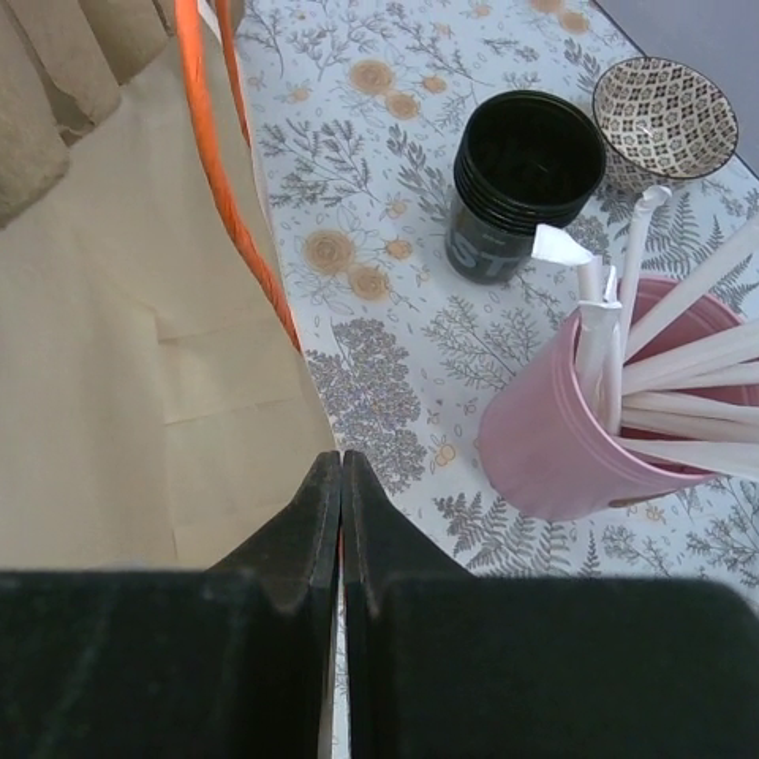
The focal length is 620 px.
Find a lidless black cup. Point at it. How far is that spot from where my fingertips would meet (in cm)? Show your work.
Where the fingertips would meet: pixel (342, 466), depth ~ 14.9 cm
Lidless black cup: pixel (528, 166), depth ~ 44.0 cm
Ahead = object depth - fingertip depth = 44.0 - 14.9 = 29.1 cm
Right of the fingertips ~ 13.0 cm
Down from the fingertips ~ -17.5 cm
Distance = sqrt(ahead**2 + right**2 + down**2) = sqrt(29.1**2 + 13.0**2 + (-17.5)**2) = 36.4 cm
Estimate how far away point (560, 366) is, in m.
0.30
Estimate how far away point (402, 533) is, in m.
0.10
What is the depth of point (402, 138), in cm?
52.4
